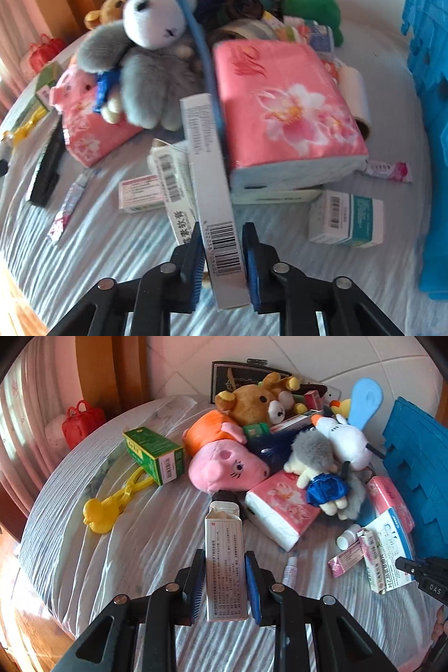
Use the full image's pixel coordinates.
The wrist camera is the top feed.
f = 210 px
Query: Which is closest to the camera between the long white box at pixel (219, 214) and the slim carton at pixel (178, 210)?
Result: the long white box
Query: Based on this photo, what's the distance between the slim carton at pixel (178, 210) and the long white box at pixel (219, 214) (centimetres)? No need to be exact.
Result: 5 centimetres
